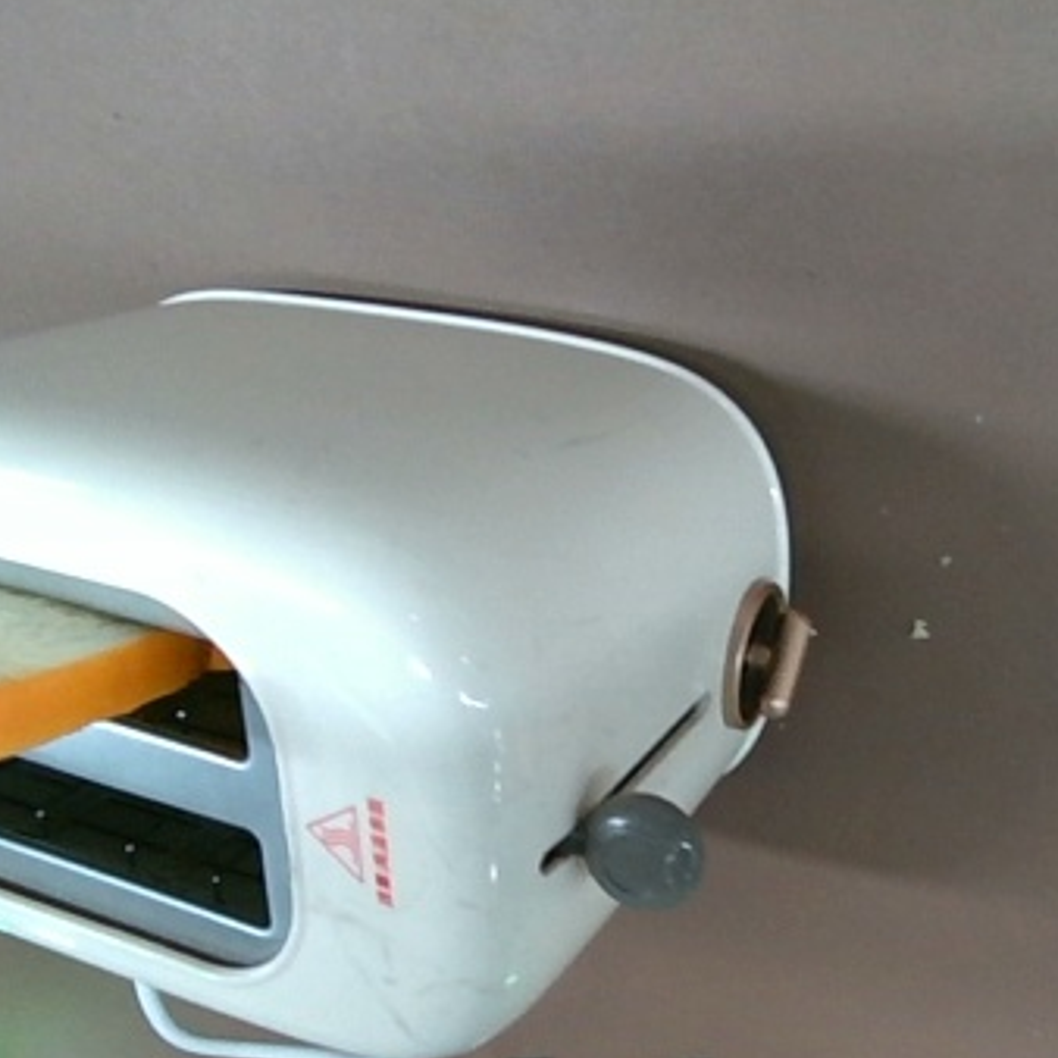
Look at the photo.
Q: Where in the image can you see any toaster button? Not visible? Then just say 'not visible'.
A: <649, 849>
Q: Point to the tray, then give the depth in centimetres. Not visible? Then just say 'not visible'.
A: not visible
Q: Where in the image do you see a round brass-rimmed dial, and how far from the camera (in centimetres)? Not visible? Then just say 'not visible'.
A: <765, 658>, 31.3 centimetres
